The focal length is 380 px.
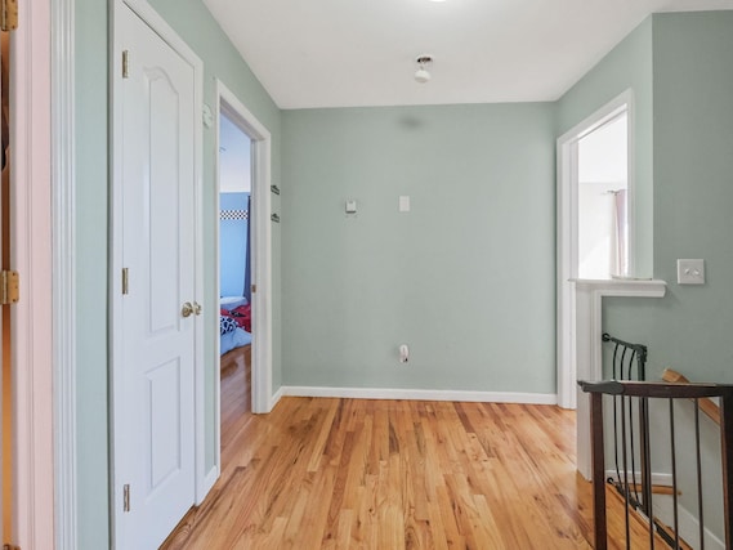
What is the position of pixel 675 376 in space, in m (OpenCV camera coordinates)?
(1.59, 0.52, 2.03)

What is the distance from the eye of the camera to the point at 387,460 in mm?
2301

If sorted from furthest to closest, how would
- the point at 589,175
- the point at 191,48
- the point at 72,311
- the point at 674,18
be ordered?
1. the point at 589,175
2. the point at 674,18
3. the point at 191,48
4. the point at 72,311

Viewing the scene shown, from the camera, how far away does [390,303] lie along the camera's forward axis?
3346 mm

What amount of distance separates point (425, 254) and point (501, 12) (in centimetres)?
177

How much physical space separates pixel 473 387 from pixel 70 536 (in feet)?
9.43

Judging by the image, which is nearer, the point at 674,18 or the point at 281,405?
the point at 674,18

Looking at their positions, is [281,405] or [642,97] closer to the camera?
[642,97]

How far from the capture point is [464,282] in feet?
10.9

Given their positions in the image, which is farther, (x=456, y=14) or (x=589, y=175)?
(x=589, y=175)

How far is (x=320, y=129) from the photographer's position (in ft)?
11.0

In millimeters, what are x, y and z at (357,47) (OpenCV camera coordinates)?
(-59, -1428, 2394)

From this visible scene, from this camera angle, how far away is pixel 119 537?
1.27 meters

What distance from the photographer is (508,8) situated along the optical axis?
2050 millimetres

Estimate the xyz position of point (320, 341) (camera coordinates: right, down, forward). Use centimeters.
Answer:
(-41, 59, 337)

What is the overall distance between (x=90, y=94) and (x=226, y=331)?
395 cm

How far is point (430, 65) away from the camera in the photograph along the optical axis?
2.63m

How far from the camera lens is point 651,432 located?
6.86ft

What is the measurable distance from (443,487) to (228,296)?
5232 mm

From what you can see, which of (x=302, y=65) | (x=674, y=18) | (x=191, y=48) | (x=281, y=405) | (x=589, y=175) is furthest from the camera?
(x=589, y=175)

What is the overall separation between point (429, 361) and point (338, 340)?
0.82 meters

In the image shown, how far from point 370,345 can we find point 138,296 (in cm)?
222

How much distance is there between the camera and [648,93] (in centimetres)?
213
